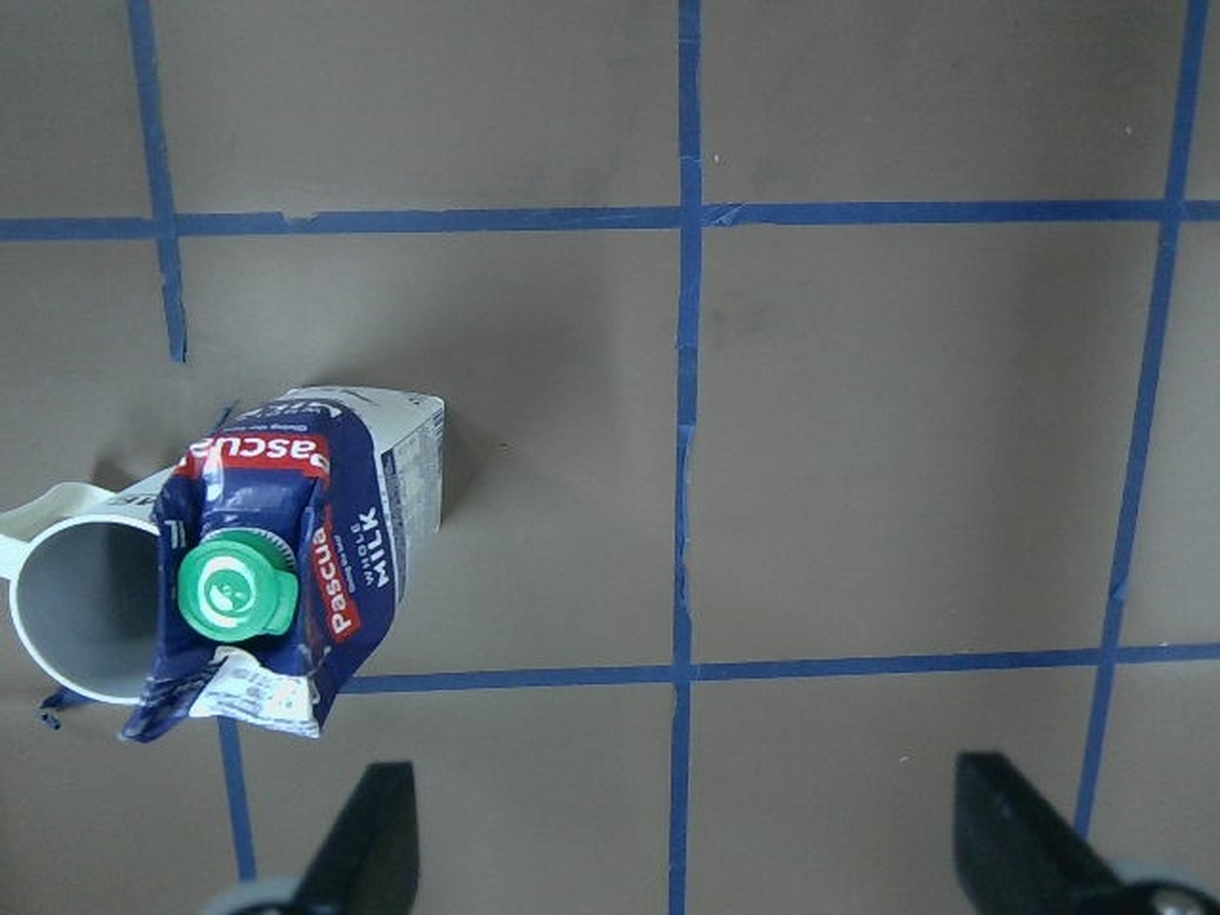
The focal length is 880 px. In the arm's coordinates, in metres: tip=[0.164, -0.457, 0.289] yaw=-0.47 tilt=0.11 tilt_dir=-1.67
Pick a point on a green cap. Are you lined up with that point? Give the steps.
Green cap: pixel (235, 580)
Spot straight below the gripper: (616, 460)
Error right in the image ≈ -0.118 m
Error up in the image ≈ 0.006 m (measured in the arm's xy plane; from this camera angle, the point appears below the landing spot)
Image right, in the arm's axes = (cos(yaw), sin(yaw)) = (cos(-0.47), sin(-0.47)) = (0.892, -0.453)
Image up, in the arm's axes = (-sin(yaw), cos(yaw)) = (0.453, 0.892)
Move = error right · image right + error up · image up = -0.118 · (0.892, -0.453) + 0.006 · (0.453, 0.892) = (-0.103, 0.059) m
Goal = tip + move = (0.164, -0.457) + (-0.103, 0.059) = (0.061, -0.398) m
Length of the move = √((-0.103)² + 0.059²) = 0.119 m
Lined up (within 0.02 m)? 0.119 ≥ 0.02, so no
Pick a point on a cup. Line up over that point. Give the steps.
Cup: pixel (79, 548)
Spot straight below the gripper: (616, 460)
Error right in the image ≈ -0.235 m
Error up in the image ≈ -0.019 m
Image right, in the arm's axes = (cos(yaw), sin(yaw)) = (cos(-0.47), sin(-0.47)) = (0.892, -0.453)
Image up, in the arm's axes = (-sin(yaw), cos(yaw)) = (0.453, 0.892)
Move = error right · image right + error up · image up = -0.235 · (0.892, -0.453) + (-0.019) · (0.453, 0.892) = (-0.218, 0.090) m
Goal = tip + move = (0.164, -0.457) + (-0.218, 0.090) = (-0.054, -0.367) m
Length of the move = √((-0.218)² + 0.090²) = 0.236 m
Lined up to begin with (within 0.02 m)? 0.236 ≥ 0.02, so no
